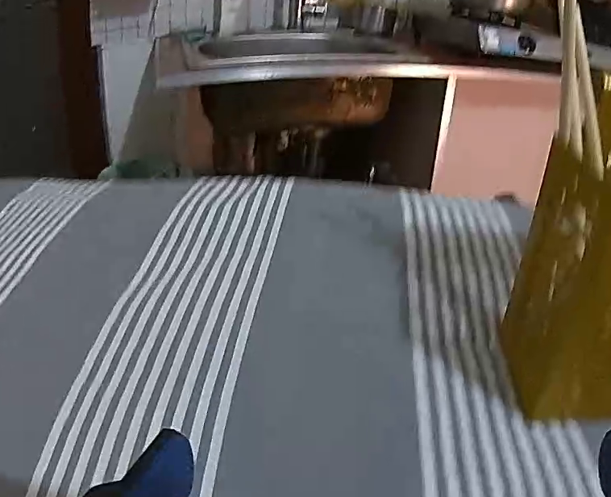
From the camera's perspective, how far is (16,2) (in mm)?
1126

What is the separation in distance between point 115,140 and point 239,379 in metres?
1.370

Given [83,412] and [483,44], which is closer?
[83,412]

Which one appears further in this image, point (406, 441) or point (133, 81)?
point (133, 81)

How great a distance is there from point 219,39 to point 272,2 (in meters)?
0.269

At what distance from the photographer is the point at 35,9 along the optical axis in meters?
1.157

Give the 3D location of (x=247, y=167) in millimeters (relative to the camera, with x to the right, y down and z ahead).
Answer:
(-180, -248, 1510)

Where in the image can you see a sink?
(297, 48)

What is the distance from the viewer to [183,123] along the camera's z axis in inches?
37.73

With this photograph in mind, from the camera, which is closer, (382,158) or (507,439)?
(507,439)

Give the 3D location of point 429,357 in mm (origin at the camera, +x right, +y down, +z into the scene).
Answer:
(66, 58, 257)

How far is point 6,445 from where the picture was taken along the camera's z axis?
20.0cm

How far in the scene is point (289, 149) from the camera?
137.8 cm

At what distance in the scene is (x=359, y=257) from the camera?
332mm

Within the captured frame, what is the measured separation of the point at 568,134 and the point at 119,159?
1.457 m

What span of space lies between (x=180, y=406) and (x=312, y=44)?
1.075m

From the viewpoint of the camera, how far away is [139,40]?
129.7 centimetres

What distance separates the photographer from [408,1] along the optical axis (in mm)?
1408
